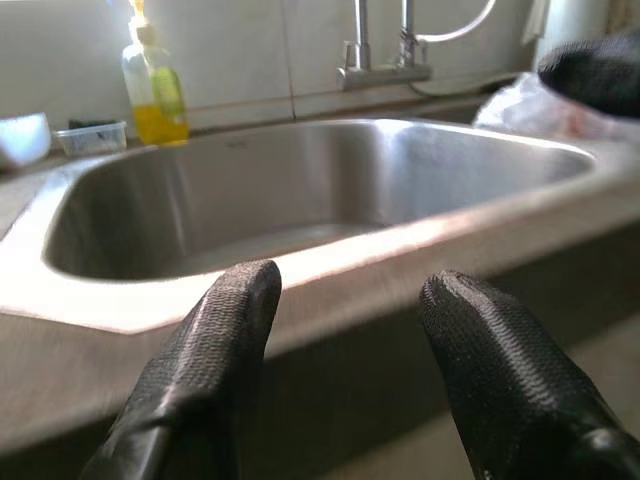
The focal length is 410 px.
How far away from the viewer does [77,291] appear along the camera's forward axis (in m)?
0.185

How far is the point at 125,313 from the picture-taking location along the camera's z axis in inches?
6.42

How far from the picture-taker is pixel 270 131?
63.7cm

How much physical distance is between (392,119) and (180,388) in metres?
0.611

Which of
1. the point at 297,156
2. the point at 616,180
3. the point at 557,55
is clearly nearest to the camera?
the point at 557,55

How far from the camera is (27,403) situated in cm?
12.4

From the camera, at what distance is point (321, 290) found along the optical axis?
0.168 metres

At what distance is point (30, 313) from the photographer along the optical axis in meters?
0.170

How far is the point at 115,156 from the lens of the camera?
51.6 centimetres

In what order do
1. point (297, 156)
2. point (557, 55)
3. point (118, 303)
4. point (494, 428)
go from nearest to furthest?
point (494, 428) < point (118, 303) < point (557, 55) < point (297, 156)

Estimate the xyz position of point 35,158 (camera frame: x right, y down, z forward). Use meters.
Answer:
(-0.356, -0.095, 0.497)

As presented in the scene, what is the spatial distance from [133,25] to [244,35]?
16.9cm

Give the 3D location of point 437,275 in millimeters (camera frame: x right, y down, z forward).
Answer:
(28, 10, 98)

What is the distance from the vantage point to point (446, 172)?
54.2 cm

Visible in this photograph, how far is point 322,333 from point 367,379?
0.033 metres

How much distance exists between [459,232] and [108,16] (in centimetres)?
57.7

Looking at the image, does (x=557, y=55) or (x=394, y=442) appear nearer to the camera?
(x=394, y=442)

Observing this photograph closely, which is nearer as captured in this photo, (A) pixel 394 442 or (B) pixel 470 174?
(A) pixel 394 442

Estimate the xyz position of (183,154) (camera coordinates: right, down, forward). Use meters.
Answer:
(-0.203, -0.118, 0.584)

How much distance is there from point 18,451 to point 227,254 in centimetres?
52.7

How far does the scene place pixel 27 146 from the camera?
0.482m

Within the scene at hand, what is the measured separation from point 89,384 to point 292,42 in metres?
0.651

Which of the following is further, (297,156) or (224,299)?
(297,156)
